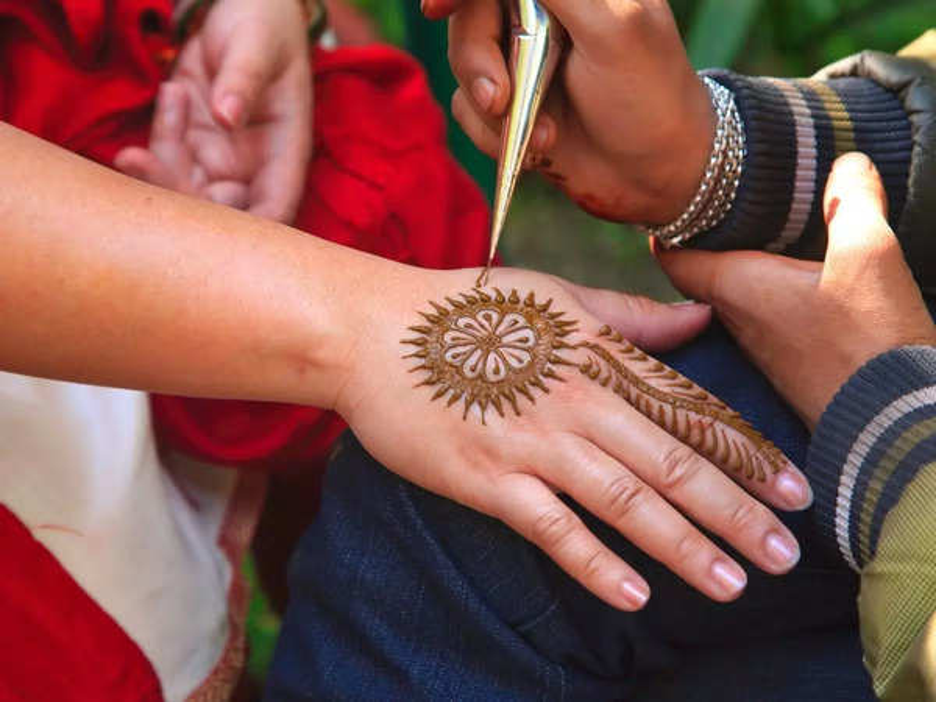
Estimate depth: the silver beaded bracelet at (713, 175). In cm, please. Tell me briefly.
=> In camera coordinates, the silver beaded bracelet at (713, 175) has a depth of 59.6 cm.
